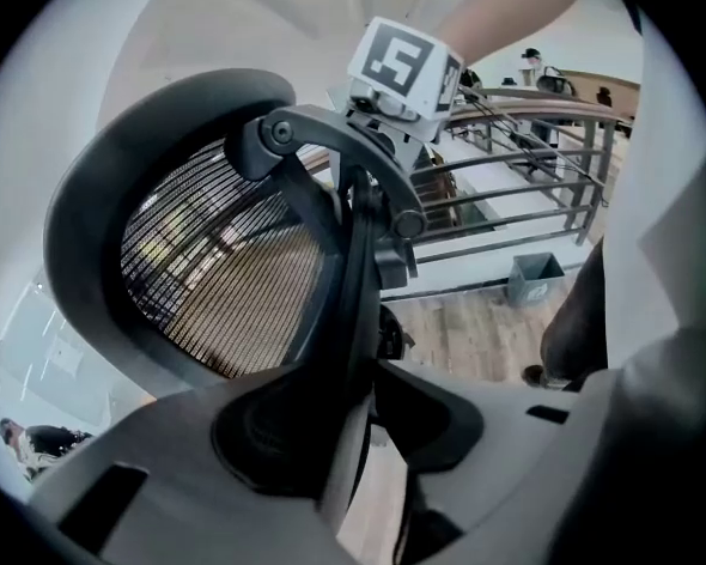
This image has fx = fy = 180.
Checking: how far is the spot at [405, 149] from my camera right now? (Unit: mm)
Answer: 170
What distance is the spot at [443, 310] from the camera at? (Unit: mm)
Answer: 1066
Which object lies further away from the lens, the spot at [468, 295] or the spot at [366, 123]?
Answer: spot at [468, 295]
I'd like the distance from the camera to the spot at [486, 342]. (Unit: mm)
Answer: 837
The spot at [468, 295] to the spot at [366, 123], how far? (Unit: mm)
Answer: 1182
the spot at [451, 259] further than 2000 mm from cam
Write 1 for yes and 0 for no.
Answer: 0
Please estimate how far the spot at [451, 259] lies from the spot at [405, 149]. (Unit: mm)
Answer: 1110
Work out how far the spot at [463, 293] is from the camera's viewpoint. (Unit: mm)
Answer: 1072
